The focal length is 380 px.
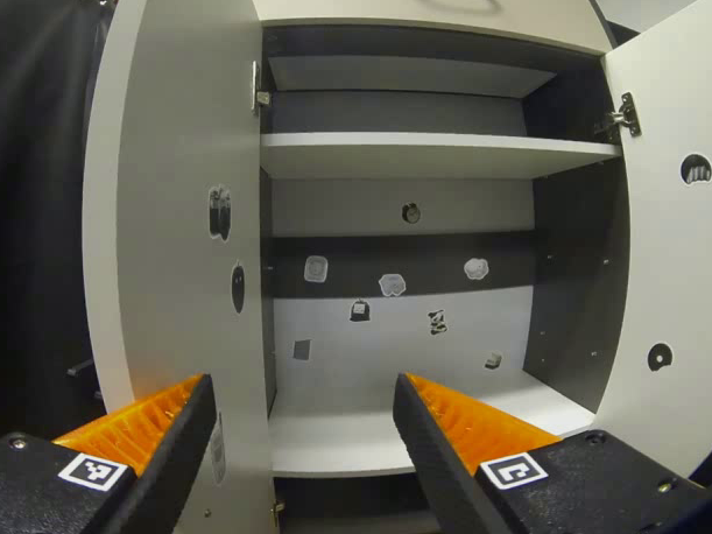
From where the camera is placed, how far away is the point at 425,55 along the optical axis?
0.394 m

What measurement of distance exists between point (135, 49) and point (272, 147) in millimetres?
274

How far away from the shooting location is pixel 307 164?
454 mm

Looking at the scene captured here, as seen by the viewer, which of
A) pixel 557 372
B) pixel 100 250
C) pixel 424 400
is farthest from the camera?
pixel 557 372

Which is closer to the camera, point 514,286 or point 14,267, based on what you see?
point 14,267

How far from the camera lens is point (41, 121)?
1.406 feet

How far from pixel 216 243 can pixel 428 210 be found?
477 millimetres

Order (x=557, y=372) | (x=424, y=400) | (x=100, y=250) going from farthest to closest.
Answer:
(x=557, y=372) → (x=424, y=400) → (x=100, y=250)

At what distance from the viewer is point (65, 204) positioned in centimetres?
51.2

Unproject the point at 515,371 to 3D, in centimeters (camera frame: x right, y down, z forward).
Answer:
(32.6, 24.7, 68.7)

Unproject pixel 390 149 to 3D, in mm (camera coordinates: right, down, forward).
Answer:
(40, -139, 376)

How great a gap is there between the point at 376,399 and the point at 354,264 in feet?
0.920

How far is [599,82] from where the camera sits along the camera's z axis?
36.7 cm

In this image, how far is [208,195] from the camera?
0.179 meters

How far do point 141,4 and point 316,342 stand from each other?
62.1 centimetres

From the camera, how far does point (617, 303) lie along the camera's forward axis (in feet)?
1.374

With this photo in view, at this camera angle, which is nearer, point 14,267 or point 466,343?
point 14,267

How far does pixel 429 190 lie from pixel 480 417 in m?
0.547

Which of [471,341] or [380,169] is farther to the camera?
[471,341]

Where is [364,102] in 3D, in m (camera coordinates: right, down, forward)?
(0.021, -0.313, 0.572)

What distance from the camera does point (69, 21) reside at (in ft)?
1.411

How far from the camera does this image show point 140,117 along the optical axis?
96 millimetres

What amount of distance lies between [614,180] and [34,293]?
894 mm
